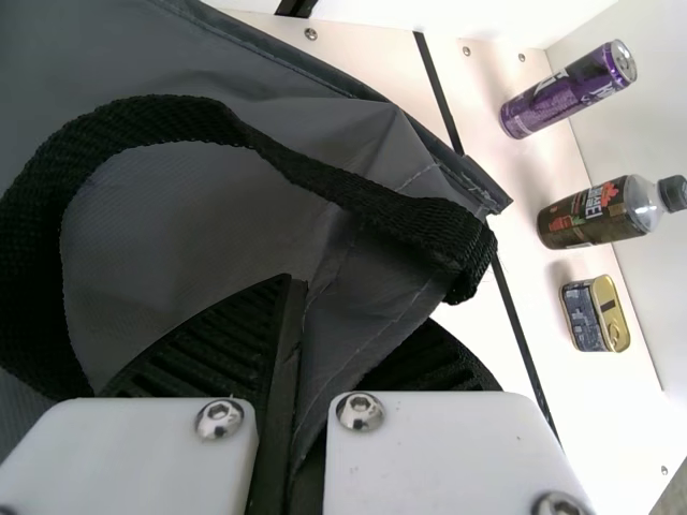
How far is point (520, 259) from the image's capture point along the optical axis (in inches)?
21.07

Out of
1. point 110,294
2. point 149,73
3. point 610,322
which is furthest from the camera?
point 610,322

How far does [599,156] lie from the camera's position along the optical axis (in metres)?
0.662

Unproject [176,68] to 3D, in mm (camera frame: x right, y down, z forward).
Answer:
(-125, -136, 310)

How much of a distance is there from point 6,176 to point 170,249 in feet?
0.322

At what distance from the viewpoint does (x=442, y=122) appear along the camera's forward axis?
51.5 centimetres

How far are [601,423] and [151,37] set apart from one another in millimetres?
663

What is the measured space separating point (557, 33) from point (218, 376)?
776 mm

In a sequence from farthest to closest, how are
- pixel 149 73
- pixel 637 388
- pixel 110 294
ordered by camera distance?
pixel 637 388 > pixel 149 73 > pixel 110 294

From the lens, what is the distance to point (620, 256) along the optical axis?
2.167 feet

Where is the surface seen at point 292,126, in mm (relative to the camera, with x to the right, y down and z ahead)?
(-39, -95, 319)

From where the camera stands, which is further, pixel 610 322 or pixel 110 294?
pixel 610 322

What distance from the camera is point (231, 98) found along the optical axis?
12.51 inches

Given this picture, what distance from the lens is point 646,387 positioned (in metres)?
0.625

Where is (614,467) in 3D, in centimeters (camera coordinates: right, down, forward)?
(35.4, 28.2, 54.1)

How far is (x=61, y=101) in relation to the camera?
269mm

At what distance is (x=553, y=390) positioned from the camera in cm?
51.0

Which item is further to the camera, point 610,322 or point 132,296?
point 610,322

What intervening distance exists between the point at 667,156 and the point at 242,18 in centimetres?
60.0

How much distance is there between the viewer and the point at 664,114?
58.9 cm

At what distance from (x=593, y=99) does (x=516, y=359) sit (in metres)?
0.327

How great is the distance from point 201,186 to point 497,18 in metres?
0.494

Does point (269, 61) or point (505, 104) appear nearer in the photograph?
point (269, 61)
